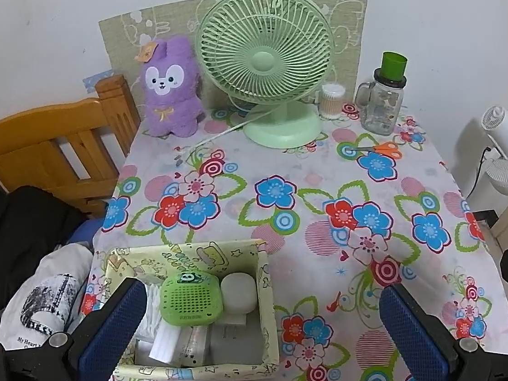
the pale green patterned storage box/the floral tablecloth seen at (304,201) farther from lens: the floral tablecloth
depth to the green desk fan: 38.5 cm
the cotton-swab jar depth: 59.5 cm
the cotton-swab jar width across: 6.4 cm
